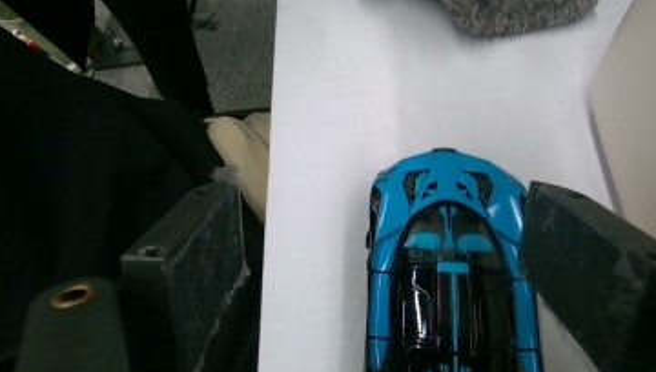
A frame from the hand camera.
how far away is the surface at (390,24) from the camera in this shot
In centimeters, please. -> 24.4 cm
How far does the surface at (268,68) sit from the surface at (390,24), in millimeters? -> 934 mm
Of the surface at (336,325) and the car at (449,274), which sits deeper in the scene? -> The surface at (336,325)
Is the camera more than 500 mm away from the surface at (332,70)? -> Nope
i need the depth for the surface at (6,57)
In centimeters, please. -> 24.3 cm
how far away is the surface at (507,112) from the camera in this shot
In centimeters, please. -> 20.4 cm
